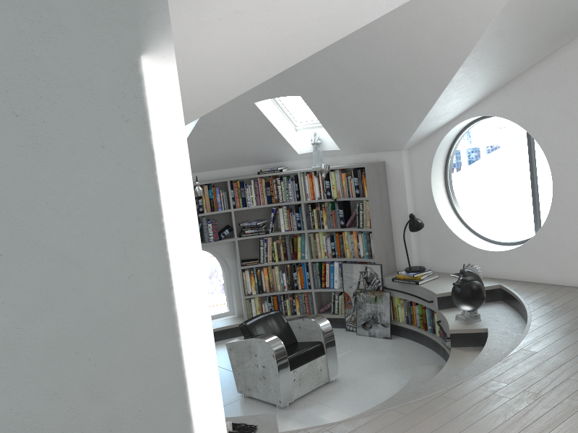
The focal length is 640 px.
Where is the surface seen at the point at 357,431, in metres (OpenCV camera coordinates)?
(0.41, 1.30, 3.91)

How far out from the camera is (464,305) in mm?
6107

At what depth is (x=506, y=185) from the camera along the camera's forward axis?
25.8 meters

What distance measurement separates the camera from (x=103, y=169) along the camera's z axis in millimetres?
2432

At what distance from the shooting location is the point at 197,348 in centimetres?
272

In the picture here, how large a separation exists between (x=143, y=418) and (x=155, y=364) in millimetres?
213

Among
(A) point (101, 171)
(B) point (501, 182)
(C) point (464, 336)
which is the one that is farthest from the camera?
(B) point (501, 182)

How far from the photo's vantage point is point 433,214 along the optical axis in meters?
7.51

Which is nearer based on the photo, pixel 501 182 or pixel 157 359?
pixel 157 359

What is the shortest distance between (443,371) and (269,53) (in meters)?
3.24

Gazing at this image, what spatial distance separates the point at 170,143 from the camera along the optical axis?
2615mm

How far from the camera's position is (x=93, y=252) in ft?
7.92

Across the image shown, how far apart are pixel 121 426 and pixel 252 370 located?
148 inches

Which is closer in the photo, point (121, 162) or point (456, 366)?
point (121, 162)

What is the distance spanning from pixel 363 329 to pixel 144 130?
18.7ft

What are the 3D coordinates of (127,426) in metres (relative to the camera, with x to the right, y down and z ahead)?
(-0.63, 0.82, 2.52)

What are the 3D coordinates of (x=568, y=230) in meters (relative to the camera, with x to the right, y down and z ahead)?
(2.73, 0.14, 6.29)

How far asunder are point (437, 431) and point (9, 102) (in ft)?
9.63

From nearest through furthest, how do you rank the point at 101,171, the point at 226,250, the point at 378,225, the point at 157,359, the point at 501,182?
the point at 101,171, the point at 157,359, the point at 378,225, the point at 226,250, the point at 501,182

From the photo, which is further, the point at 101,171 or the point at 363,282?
the point at 363,282

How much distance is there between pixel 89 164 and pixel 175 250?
0.50 meters

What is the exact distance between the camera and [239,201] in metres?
8.28

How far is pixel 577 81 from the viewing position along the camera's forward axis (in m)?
5.96
